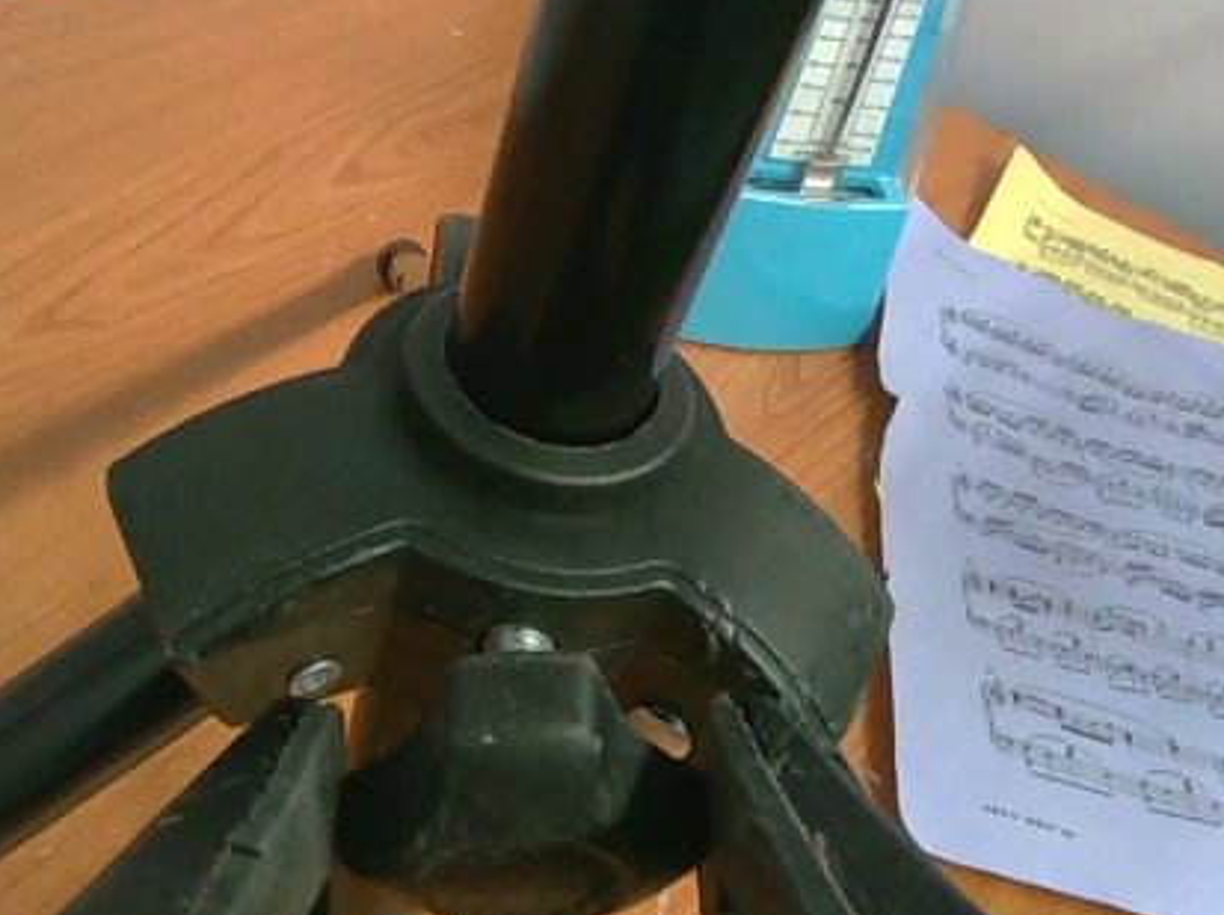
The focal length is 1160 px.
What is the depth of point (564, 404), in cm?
9.0
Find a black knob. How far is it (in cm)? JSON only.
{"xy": [517, 803], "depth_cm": 7.9}
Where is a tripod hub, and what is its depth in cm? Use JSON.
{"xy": [487, 522], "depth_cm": 9.0}
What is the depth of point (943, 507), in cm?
40.6
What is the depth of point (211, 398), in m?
0.374
